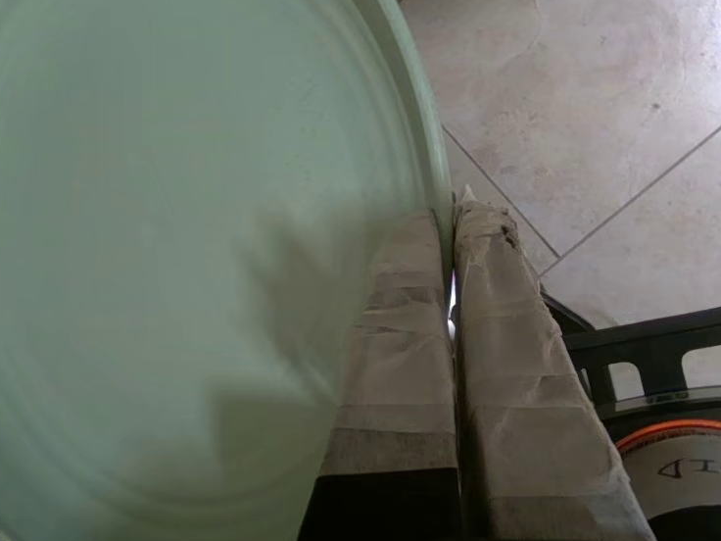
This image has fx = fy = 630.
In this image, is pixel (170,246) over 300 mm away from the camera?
No
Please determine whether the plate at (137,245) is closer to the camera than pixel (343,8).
No
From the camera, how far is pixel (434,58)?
690 mm
